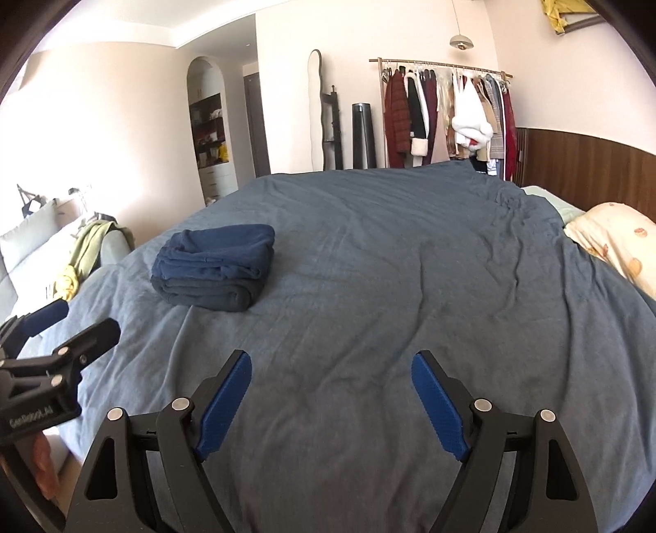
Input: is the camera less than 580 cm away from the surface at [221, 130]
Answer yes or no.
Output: yes
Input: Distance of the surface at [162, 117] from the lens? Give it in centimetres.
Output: approx. 170.9 cm
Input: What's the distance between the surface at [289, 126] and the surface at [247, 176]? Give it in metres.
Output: approx. 1.935 m
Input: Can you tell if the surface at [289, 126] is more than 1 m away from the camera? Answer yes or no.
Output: yes
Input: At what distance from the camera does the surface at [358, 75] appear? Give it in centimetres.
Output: approx. 143.5 cm
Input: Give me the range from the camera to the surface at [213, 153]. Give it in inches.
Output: approx. 130.8 in
